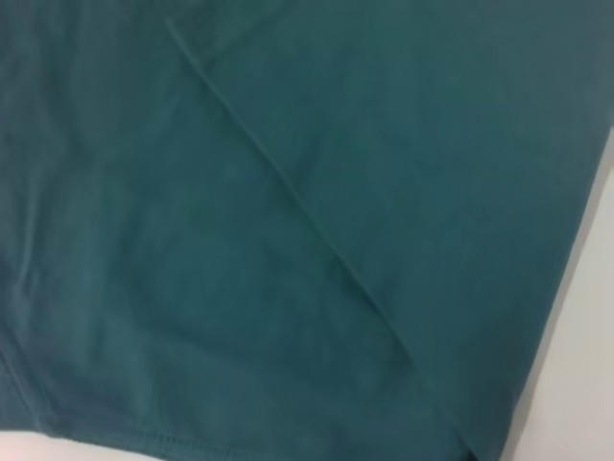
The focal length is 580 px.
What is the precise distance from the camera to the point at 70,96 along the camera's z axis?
0.751ft

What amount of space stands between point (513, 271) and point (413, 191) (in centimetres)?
4.4

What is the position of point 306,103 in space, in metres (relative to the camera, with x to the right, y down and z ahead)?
(-0.002, -0.049, 0.222)

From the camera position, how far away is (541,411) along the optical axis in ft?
0.643

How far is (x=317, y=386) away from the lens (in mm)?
203

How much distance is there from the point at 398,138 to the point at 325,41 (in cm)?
4.8

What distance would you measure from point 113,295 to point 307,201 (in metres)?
0.078

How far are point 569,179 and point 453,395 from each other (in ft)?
0.281

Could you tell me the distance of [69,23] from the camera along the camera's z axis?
0.766 feet

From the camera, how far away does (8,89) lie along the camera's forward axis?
23.2 centimetres

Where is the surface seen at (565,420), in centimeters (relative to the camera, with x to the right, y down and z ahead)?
(8.4, 6.2, 19.5)

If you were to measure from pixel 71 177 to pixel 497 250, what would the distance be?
0.160m

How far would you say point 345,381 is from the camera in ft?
0.664

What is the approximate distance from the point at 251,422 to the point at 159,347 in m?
0.042

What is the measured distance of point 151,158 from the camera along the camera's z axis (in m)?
0.222

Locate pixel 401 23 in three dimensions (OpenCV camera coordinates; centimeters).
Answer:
(3.3, -7.9, 22.1)

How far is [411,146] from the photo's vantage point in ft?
0.699

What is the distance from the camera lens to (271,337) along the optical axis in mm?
207
